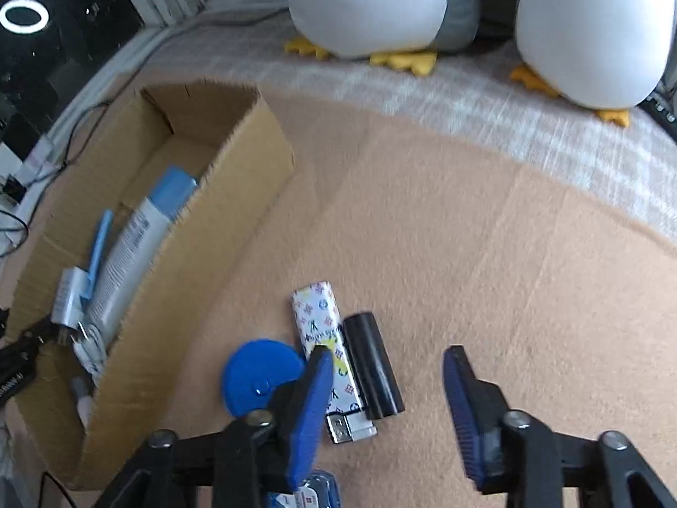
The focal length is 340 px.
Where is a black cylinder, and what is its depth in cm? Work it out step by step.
Position in the image: (375, 370)
Endpoints: (354, 313), (388, 417)
Span in the image = sqrt((388 - 354)^2 + (417 - 313)^2) = 109 px
Physical span: about 5.3 cm
Depth = focal length * physical span / span in the image = 340 * 5.3 / 109 = 16.5 cm
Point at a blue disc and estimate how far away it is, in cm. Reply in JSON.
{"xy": [259, 374], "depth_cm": 15.8}
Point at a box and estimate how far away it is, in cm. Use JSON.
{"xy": [211, 238], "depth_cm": 15.7}
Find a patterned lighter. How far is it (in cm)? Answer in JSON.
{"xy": [320, 320], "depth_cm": 16.7}
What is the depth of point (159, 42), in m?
0.369
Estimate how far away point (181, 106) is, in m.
0.207
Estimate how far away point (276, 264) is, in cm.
19.2
